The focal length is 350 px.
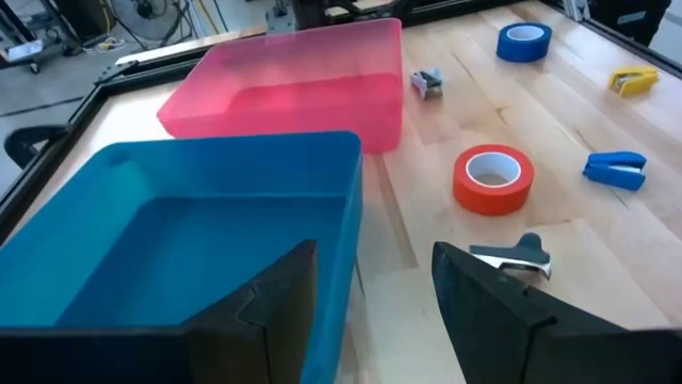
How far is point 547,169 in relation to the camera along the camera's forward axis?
0.30 m

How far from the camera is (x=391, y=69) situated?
465 mm

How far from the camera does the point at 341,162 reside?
290 millimetres

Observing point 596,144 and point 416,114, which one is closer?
point 596,144

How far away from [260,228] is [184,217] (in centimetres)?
8.5

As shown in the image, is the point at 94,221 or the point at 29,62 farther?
the point at 29,62

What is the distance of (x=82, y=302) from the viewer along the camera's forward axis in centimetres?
28.4

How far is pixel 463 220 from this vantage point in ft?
0.92

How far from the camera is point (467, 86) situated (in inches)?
16.40

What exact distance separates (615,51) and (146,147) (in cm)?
53.4

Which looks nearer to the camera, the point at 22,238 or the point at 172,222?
the point at 22,238

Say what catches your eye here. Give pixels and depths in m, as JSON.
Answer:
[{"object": "red tape roll", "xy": [492, 178], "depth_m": 0.290}, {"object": "dark stapler remover", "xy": [515, 254], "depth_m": 0.227}]

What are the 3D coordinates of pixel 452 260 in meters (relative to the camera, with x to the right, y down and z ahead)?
(0.028, 0.017, 0.090)

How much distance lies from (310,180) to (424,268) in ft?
0.41

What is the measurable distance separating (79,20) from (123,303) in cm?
436.2

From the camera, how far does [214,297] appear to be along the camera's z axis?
26.7 cm

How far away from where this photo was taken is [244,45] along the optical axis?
0.48 m

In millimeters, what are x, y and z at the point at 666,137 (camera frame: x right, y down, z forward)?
(284, -51, 301)
